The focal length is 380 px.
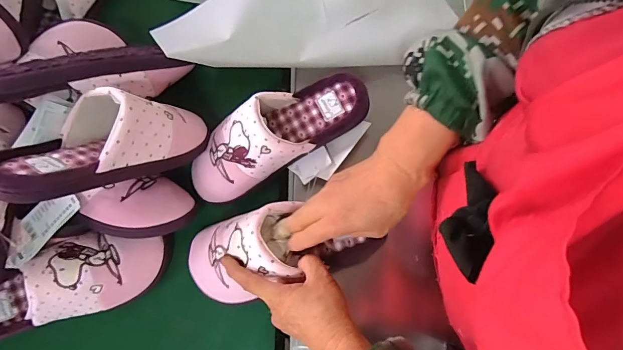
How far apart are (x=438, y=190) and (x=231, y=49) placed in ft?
0.959

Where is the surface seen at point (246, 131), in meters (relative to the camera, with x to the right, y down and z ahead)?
(-0.074, -0.049, 0.430)

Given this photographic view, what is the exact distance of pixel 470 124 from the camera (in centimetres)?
30.7

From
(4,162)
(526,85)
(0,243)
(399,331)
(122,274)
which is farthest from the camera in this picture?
(399,331)

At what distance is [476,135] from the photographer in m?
0.298

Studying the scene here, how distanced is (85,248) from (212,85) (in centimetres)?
25.9

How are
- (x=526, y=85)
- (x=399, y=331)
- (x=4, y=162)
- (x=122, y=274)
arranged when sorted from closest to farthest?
1. (x=526, y=85)
2. (x=4, y=162)
3. (x=122, y=274)
4. (x=399, y=331)

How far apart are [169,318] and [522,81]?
463 millimetres

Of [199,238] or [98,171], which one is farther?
[199,238]

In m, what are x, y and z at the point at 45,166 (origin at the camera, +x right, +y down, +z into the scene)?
(-0.238, -0.008, 0.340)

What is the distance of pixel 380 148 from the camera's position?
0.347 meters

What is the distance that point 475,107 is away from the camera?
0.292 metres

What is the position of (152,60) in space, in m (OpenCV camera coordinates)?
(-0.184, -0.133, 0.440)

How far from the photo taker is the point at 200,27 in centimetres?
47.1

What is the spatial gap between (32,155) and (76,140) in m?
0.047

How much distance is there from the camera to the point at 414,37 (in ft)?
1.651

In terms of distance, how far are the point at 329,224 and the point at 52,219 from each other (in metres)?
0.300

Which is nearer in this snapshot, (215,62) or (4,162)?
(4,162)

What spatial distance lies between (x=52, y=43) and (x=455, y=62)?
46.2cm

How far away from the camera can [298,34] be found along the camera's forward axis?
0.486m

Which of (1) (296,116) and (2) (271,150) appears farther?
(1) (296,116)

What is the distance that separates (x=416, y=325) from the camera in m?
0.490

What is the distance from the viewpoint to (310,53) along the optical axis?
48.2 cm
